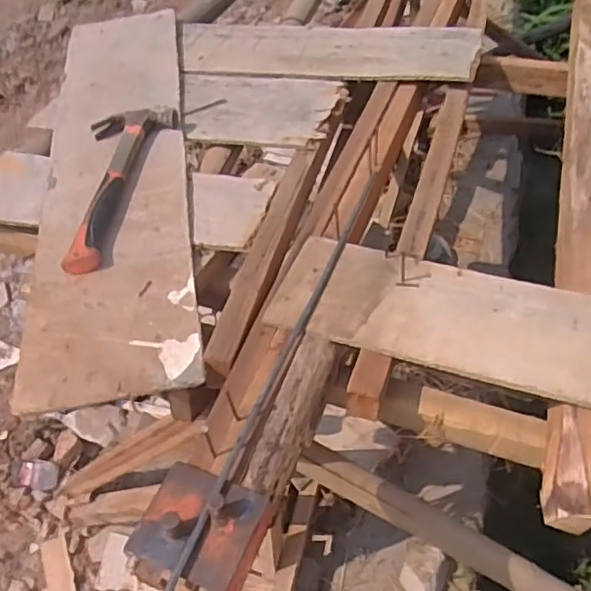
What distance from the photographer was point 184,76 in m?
1.077

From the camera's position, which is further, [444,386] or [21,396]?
[444,386]

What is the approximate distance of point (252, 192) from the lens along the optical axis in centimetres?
85.5

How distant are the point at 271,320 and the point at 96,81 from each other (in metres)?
0.697

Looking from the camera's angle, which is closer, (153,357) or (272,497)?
(272,497)

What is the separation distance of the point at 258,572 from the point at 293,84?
1.048 m

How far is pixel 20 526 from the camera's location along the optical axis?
1.566 metres

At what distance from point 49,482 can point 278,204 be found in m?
1.205

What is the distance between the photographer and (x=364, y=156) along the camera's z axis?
882mm

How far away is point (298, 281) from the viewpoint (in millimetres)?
714

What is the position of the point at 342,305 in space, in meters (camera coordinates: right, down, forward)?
(0.054, 0.011, 0.683)

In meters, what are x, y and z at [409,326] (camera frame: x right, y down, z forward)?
(0.125, 0.034, 0.651)

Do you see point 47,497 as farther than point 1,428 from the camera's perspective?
No

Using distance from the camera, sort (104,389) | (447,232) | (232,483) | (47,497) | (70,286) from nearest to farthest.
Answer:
(232,483) < (104,389) < (70,286) < (47,497) < (447,232)

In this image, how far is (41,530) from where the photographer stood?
5.090 feet

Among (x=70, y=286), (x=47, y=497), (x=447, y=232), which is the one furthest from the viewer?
(x=447, y=232)

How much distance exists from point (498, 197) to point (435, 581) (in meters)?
1.518

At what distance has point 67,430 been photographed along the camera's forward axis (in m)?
1.695

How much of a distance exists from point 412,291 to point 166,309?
291 millimetres

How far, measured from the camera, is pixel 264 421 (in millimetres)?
596

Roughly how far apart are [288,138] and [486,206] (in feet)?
5.244

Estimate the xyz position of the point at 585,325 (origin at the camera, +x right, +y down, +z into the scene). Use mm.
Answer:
(311, 32, 638)

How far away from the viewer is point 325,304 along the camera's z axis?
685 mm
